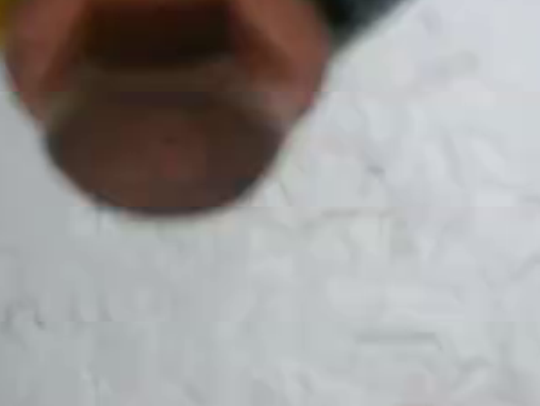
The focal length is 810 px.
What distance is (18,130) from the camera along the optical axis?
0.247 m

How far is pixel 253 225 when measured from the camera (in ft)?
0.807

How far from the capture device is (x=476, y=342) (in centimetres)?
24.7

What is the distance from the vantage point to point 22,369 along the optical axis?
0.241 metres

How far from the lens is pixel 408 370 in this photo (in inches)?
9.68

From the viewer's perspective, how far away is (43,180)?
0.806ft

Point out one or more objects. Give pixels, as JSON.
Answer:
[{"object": "copper bolt", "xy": [165, 76]}]
